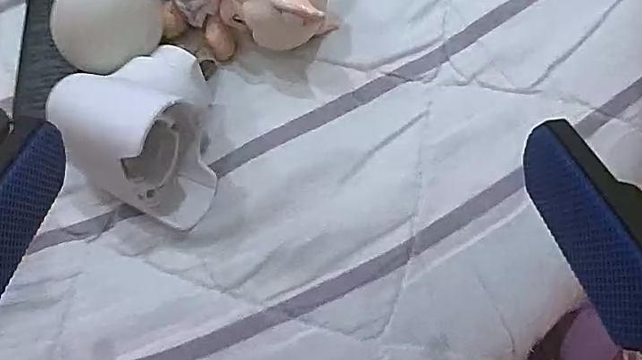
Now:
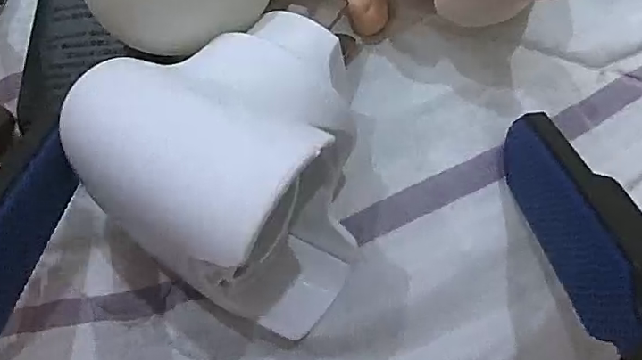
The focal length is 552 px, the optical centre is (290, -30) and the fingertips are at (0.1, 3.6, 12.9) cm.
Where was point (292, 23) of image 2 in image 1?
[171, 51]
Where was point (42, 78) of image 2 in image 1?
[28, 96]
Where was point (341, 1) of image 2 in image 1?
[204, 39]
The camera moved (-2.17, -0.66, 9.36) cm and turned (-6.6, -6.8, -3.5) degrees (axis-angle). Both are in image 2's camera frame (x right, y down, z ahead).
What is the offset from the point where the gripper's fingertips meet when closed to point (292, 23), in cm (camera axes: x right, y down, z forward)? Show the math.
Match in image 1: (171, 51)
Lens distortion: too large to triangulate
Estimated depth ≈ 11.3 cm
Right of the camera = (x - centre x) * depth / focal length = (292 - 290) * 11.3 / 552 = 0.0 cm
Down from the camera = (y - centre y) * depth / focal length = (23 - (-30)) * 11.3 / 552 = 1.1 cm
Offset = (right, down, depth) - fingertips = (0.0, 1.1, 11.3) - (0.1, 3.6, 12.9) = (-0.1, -2.5, -1.6) cm
Between the fingers? no
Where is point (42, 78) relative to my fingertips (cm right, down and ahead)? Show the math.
Match in image 1: (28, 96)
Lens distortion: too large to triangulate
Estimated depth ≈ 13.8 cm
Right of the camera ≈ -6.8 cm
Down from the camera ≈ 3.0 cm
Offset = (right, down, depth) - fingertips = (-6.8, 3.0, 13.8) - (0.1, 3.6, 12.9) = (-6.9, -0.6, 0.9) cm
Between the fingers? no
